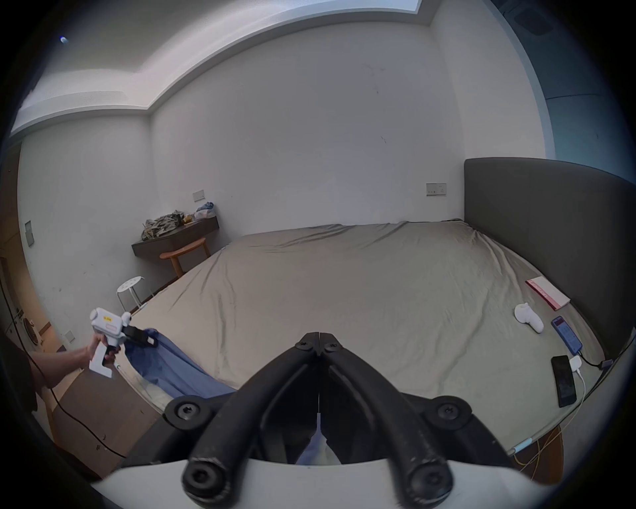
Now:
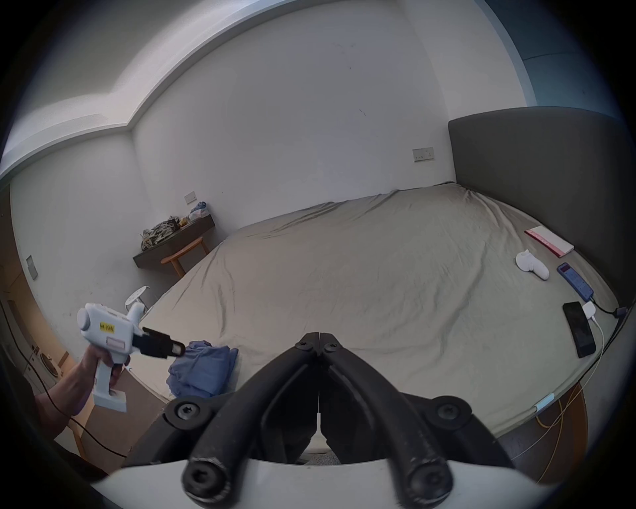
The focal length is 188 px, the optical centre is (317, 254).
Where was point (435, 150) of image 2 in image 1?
[448, 186]
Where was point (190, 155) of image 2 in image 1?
[206, 153]
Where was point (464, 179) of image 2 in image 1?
[472, 218]
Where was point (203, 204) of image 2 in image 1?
[210, 204]
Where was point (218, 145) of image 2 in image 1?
[235, 149]
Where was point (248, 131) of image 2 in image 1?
[268, 140]
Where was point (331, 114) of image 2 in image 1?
[353, 137]
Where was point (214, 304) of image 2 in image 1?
[213, 315]
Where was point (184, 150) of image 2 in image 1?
[200, 146]
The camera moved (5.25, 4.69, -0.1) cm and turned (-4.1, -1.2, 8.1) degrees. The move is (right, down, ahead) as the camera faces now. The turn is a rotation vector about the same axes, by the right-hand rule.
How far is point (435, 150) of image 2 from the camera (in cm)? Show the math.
Same point in image 1: (448, 186)
Lens distortion: too large to triangulate
Depth: about 112.4 cm
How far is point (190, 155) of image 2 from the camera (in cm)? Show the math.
Same point in image 1: (206, 153)
Lens distortion: too large to triangulate
Depth: about 142.2 cm
